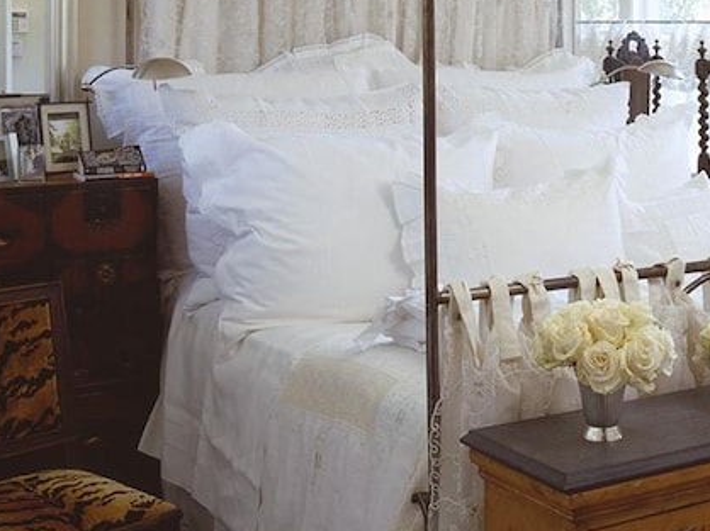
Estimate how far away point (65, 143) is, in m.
3.646
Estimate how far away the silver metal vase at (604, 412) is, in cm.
213.1
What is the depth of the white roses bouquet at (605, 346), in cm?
213.1
